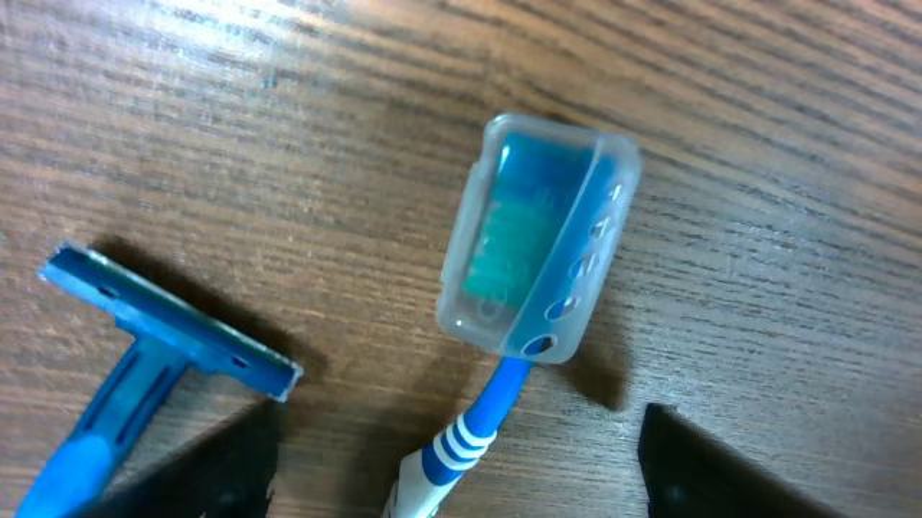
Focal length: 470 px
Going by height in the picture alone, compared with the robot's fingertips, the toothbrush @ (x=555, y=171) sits higher.
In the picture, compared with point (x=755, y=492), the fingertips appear higher.
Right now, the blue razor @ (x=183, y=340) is 0.053 m from the gripper tips.
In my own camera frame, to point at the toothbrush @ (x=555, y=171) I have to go up.
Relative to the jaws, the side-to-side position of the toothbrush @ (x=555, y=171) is 0.014 m right.
